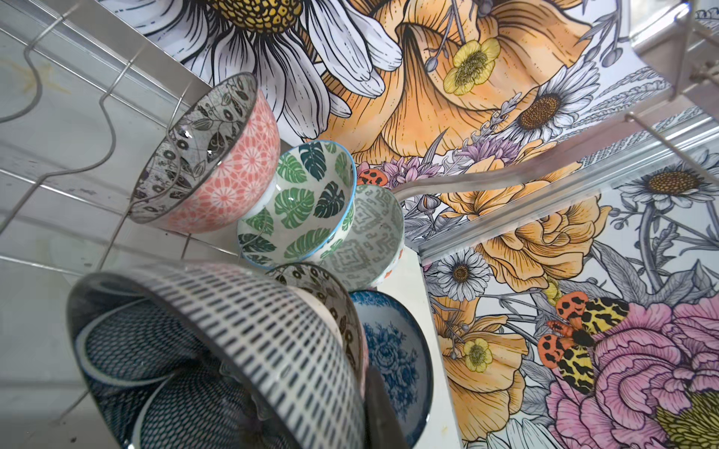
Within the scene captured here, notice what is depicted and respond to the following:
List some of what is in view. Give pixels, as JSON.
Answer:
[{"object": "dark bowl", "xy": [217, 350]}]

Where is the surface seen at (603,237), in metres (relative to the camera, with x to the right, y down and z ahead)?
(0.450, -0.001, 0.449)

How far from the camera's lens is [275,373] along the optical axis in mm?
53

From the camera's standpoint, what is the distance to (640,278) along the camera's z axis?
40.5 centimetres

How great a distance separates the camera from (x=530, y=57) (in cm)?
30.1

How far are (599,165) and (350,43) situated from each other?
1.619 ft

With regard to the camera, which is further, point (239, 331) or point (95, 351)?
point (95, 351)

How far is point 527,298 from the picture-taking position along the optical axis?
49.9 centimetres

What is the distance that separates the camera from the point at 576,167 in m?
0.47

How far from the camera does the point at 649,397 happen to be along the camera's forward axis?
36.3 cm

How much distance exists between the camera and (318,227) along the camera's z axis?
9.90 inches

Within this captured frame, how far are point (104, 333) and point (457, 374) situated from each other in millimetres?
601

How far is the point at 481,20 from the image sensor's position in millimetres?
266

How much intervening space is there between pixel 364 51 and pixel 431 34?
7.3cm

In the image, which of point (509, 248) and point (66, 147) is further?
point (509, 248)

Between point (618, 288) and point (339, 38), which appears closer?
point (339, 38)

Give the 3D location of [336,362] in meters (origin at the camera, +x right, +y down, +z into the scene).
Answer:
(-0.004, 0.032, 0.070)

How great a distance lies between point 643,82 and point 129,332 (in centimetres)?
58.8
